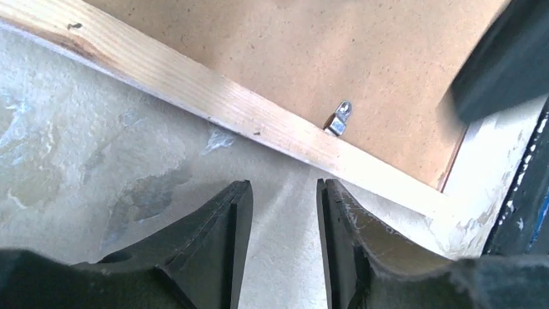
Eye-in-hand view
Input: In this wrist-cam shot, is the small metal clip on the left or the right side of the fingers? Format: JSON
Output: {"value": "right"}
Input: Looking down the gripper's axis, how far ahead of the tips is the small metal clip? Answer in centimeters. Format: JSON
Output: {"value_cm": 3}
